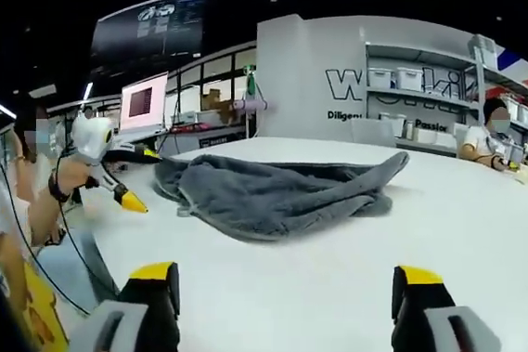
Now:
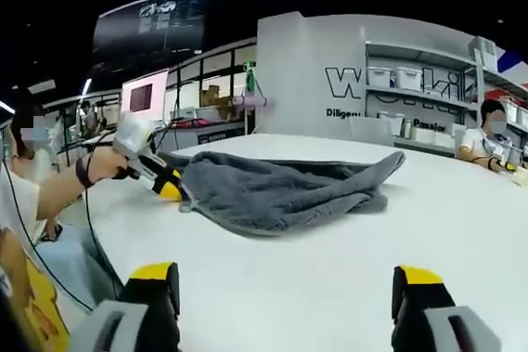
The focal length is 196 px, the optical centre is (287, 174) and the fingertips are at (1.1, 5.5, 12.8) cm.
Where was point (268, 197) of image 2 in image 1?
[269, 200]
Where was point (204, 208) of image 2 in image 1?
[203, 212]
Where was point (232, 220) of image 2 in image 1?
[231, 224]
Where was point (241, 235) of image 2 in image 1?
[240, 240]
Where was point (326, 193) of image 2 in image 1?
[328, 196]
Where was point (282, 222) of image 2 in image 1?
[282, 226]
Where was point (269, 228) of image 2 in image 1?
[269, 233]
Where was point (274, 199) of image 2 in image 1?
[274, 202]
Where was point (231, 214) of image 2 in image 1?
[230, 218]
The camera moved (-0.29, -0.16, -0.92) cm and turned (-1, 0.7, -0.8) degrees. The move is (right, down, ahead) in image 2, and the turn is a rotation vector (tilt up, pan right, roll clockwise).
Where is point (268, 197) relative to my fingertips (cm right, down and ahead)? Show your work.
In image 1: (269, 200)
Lens distortion: small
Corrected for the turn = (269, 200) rotated by (1, -0.7, 0.8) degrees = (266, 196)
Parallax in x = 266 - 268 = -2 px, too small to triangulate
Estimated depth ~ 33.9 cm
Right of the camera = (x - centre x) * depth / focal length = (268 - 287) * 33.9 / 196 = -3.3 cm
Down from the camera = (y - centre y) * depth / focal length = (197 - 174) * 33.9 / 196 = 4.0 cm
From the fingertips = (right, down, depth) - fingertips = (-3.3, 4.0, 33.9) - (1.1, 5.5, 12.8) = (-4.4, -1.5, 21.1) cm
Is that point where the fingertips would close? no
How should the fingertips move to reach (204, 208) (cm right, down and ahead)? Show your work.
In image 1: (203, 212)
Lens distortion: small
Corrected for the turn = (203, 212) rotated by (1, -0.7, 0.8) degrees = (200, 207)
Parallax in x = 200 - 204 = -4 px, too small to triangulate
Estimated depth ~ 30.5 cm
Right of the camera ~ -13.8 cm
Down from the camera ~ 5.7 cm
From the fingertips = (right, down, depth) - fingertips = (-13.8, 5.7, 30.5) - (1.1, 5.5, 12.8) = (-14.9, 0.2, 17.7) cm
Is that point where the fingertips would close? no
